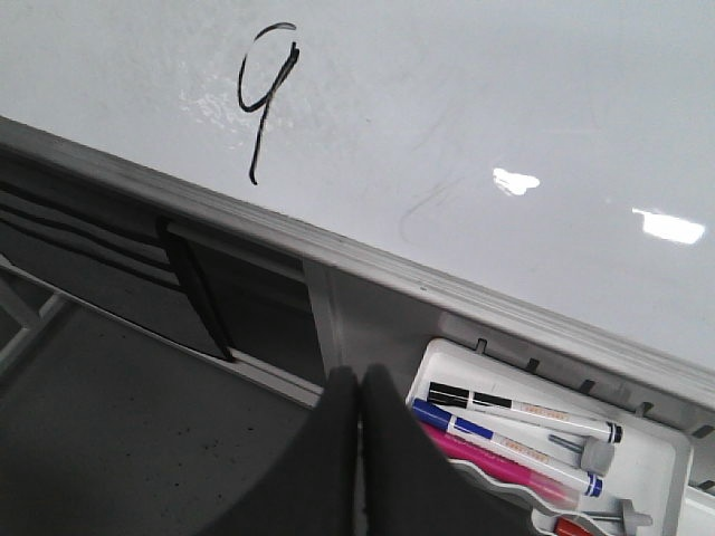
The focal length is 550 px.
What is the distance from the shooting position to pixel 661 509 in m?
0.39

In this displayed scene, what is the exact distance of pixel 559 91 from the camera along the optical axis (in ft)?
0.88

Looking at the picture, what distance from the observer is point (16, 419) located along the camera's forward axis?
1.17 m

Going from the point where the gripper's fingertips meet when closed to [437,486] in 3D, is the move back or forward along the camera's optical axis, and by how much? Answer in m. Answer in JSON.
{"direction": "back", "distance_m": 0.044}

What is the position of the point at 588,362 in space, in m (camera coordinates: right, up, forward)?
(0.117, -0.055, 0.285)

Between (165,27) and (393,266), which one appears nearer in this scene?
(393,266)

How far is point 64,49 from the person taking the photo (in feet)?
1.22

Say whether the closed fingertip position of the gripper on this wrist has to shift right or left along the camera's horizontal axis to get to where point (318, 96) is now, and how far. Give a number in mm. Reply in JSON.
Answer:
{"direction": "left", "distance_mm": 25}

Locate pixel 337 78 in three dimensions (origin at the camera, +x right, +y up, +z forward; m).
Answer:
(-0.013, 0.100, 0.309)

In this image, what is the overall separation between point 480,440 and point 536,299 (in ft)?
0.53

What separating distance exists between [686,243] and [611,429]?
0.653 ft

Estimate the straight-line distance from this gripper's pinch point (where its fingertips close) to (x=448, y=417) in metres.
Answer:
0.32

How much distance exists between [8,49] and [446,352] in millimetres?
392

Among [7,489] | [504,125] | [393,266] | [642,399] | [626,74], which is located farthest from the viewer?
[7,489]

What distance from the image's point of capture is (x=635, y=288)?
27.5 cm

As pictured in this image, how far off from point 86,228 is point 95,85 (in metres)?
0.24

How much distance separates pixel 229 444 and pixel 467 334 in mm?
844

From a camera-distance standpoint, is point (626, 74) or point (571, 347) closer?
point (626, 74)

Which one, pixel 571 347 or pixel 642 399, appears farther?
pixel 642 399

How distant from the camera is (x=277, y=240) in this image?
33.8 cm

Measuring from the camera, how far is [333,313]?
0.48 m

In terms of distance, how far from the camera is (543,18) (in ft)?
0.87

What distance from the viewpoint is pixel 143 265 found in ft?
1.89

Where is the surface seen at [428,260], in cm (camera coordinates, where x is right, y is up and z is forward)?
(3.8, -0.3, 31.1)

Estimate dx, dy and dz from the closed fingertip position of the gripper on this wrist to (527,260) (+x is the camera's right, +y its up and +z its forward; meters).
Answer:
(0.087, 0.029, 0.174)

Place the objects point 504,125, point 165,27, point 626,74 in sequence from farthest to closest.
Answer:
1. point 165,27
2. point 504,125
3. point 626,74

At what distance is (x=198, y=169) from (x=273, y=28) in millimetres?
100
